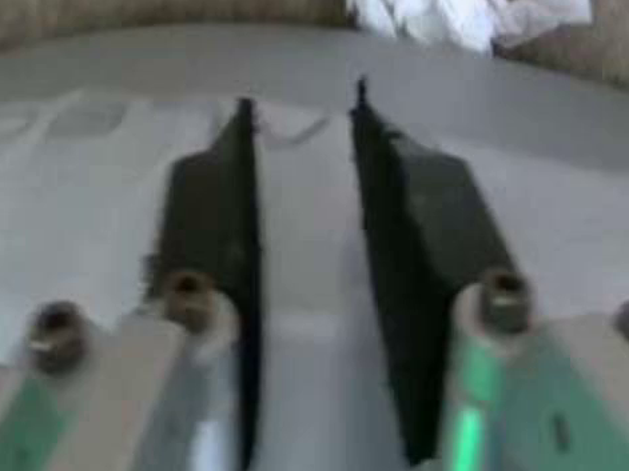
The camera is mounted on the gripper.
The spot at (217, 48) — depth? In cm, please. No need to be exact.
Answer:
18 centimetres
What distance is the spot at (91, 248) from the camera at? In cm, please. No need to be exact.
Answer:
13 centimetres
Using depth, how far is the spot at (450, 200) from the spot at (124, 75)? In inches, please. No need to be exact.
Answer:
4 inches
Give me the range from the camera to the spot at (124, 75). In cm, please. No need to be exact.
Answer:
17 centimetres
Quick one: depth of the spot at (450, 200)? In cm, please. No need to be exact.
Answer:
10 centimetres
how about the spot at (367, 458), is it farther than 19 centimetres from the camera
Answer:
No
